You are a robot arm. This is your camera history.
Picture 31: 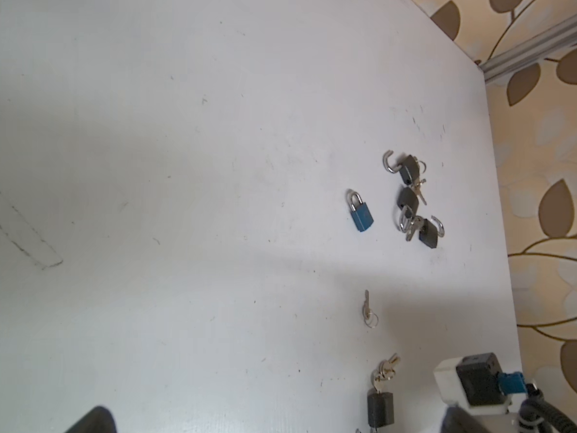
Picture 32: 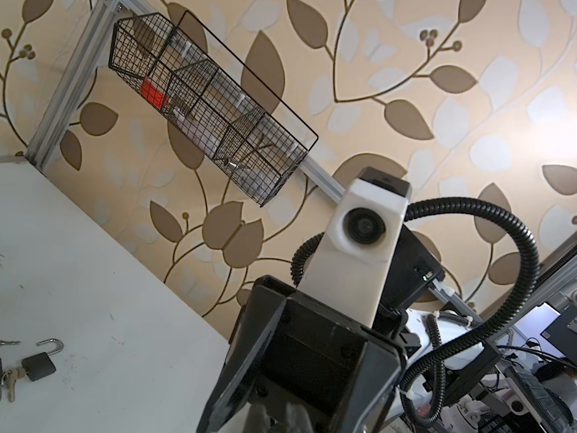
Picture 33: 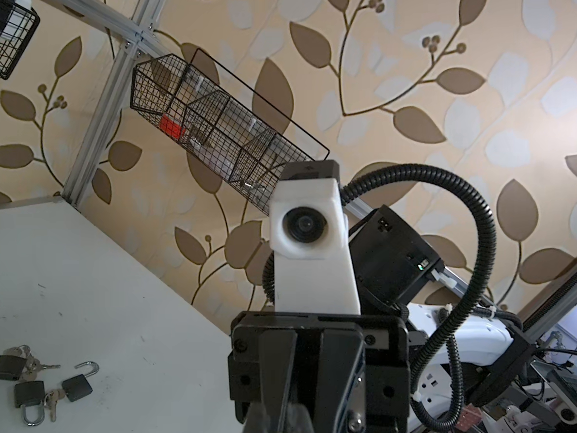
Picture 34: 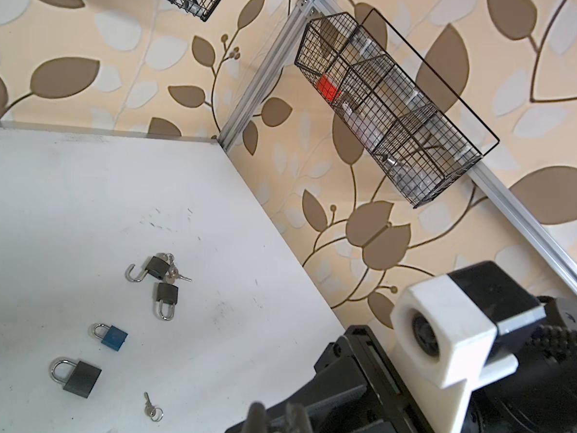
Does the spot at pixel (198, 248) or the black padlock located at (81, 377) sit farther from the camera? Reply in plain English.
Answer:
Farther: the spot at pixel (198, 248)
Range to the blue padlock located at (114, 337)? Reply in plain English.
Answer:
It's about 41.3 centimetres away.
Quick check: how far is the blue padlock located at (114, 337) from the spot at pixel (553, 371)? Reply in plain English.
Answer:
45.0 centimetres
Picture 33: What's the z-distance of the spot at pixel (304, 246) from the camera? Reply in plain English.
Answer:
Close to 15.7 centimetres.
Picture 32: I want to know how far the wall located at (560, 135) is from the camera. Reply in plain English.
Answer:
The camera is 64.0 centimetres from the wall located at (560, 135).
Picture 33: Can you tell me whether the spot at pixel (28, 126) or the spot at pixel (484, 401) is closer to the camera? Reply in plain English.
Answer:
Going with the spot at pixel (484, 401).
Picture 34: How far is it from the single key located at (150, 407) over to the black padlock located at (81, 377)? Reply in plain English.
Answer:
Estimated: 9.1 centimetres.
